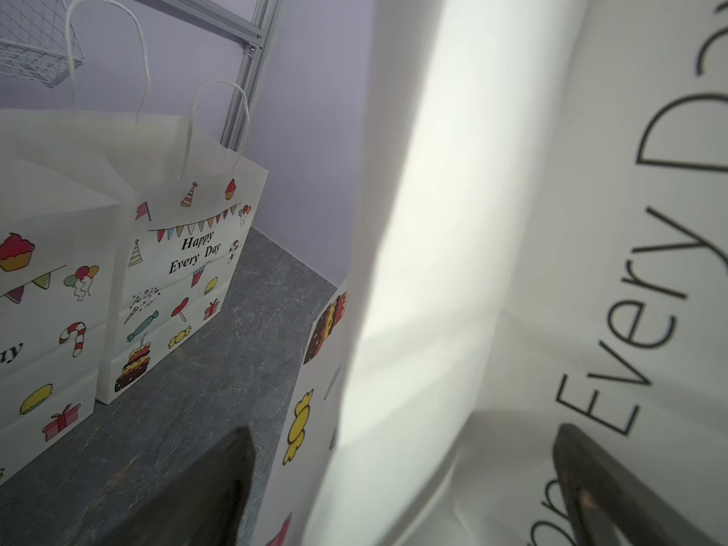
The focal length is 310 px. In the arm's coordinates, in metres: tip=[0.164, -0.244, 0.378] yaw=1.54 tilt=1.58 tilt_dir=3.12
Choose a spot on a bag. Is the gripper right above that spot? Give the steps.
Bag: at (34, 247)
Where the gripper would land: below the picture
Error right in the picture ≈ -0.223 m
Error up in the picture ≈ 0.130 m
Picture right, in the arm's axes = (cos(yaw), sin(yaw)) = (cos(1.54), sin(1.54)) = (0.031, 1.000)
Picture up, in the arm's axes = (-sin(yaw), cos(yaw)) = (-1.000, 0.031)
Move = error right * picture right + error up * picture up = -0.223 * (0.031, 1.000) + 0.130 * (-1.000, 0.031) = (-0.137, -0.219) m
Target = tip + move = (0.164, -0.244) + (-0.137, -0.219) = (0.027, -0.463) m
Length of the move = sqrt((-0.137)^2 + (-0.219)^2) = 0.258 m
Lined up (within 0.02 m)? 0.258 >= 0.02, so no
